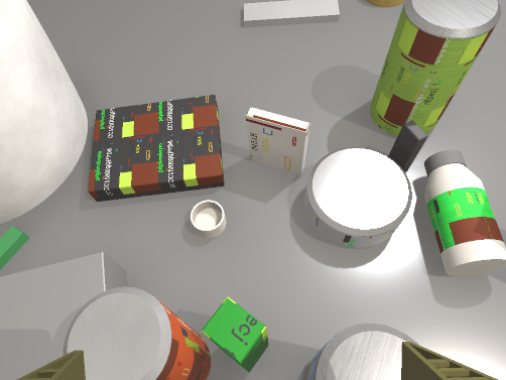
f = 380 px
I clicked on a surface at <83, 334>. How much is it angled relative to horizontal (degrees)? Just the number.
0

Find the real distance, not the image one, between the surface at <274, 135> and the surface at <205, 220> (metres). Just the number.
0.098

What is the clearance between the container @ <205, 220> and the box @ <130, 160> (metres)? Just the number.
0.022

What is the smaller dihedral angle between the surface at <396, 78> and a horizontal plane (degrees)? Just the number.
90

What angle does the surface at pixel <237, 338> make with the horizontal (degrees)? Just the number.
0

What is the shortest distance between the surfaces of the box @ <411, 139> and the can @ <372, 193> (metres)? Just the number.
0.013

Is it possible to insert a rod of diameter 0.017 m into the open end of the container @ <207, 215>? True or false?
true

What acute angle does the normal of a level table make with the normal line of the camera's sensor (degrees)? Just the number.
29

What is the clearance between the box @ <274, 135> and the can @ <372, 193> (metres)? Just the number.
0.012

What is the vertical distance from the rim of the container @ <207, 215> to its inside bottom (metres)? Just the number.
0.013

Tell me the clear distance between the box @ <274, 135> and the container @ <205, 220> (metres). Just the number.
0.061

